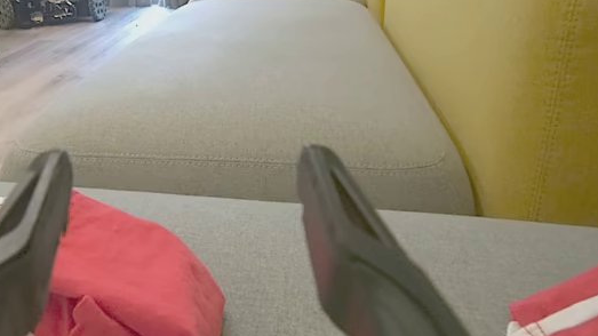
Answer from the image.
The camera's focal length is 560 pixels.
what is distance of the surface at column 70, row 74 to the camera
In centimetres, please. Leave out the unit. 214
Please report the distance between the lens and the surface at column 459, row 82. In centimetres, please. Leave out the unit. 77
quick check: the surface at column 372, row 62 or the surface at column 452, row 210 closer to cam? surface at column 452, row 210
Is the surface at column 271, row 270 less than 20 cm out from the lens? Write 1 for yes and 0 for no. 0
how far away is the surface at column 301, row 54 from the surface at column 464, row 14
In centimetres, please. Leave out the unit. 27
